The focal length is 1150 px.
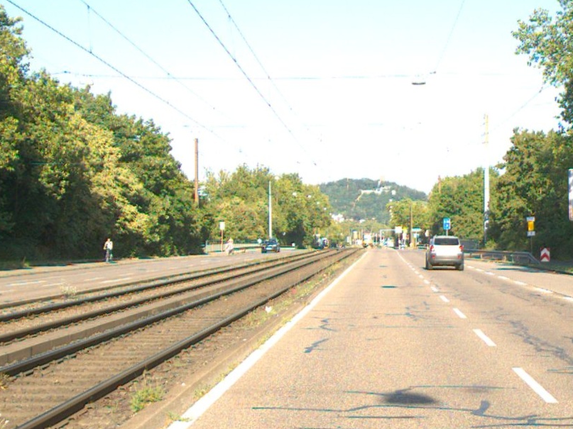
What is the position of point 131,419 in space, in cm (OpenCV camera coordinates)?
(-129, 165, 986)

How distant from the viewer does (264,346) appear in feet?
54.2

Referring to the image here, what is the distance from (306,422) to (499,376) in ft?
13.3

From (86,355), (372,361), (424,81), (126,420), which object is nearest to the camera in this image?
(126,420)

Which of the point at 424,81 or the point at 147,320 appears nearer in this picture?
the point at 147,320

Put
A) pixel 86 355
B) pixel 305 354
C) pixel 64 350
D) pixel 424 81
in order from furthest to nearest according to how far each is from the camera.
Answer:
1. pixel 424 81
2. pixel 64 350
3. pixel 86 355
4. pixel 305 354

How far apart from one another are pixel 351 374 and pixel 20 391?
3.71 meters

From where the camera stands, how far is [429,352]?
16.0 meters

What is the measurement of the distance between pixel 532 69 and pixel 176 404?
57.4 m

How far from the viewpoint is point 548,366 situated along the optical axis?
14030 millimetres

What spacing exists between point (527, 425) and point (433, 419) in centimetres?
84

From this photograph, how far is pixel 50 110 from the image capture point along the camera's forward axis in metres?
72.4

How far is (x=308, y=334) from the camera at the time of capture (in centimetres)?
1881

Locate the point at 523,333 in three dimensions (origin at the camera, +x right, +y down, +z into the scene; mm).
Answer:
(4021, 1938, 19176)

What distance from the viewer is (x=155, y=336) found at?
2031 centimetres

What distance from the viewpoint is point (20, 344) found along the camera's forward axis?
742 inches

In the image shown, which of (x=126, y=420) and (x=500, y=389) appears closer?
(x=126, y=420)

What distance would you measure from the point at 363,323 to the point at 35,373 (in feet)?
26.4

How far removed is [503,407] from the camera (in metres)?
10.5

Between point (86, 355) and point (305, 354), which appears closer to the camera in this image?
point (305, 354)

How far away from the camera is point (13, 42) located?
70766 mm

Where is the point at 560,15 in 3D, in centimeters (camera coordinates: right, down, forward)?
(1527, -1059, 6298)

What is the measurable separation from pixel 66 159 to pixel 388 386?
6718 centimetres
